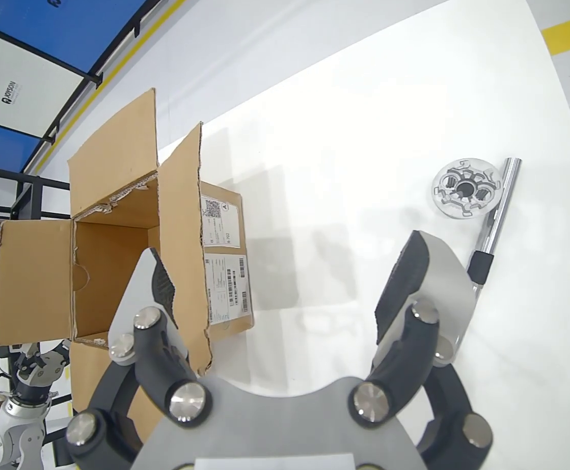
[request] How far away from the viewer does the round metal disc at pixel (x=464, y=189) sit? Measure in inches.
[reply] ~8.9 in
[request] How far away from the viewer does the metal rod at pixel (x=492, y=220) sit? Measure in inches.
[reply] ~9.9 in
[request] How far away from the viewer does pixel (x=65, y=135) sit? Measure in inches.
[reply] ~104.3 in
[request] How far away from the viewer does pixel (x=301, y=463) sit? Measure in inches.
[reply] ~2.0 in
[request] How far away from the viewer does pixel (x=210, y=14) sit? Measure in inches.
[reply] ~60.1 in
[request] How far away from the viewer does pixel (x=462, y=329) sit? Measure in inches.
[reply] ~3.2 in
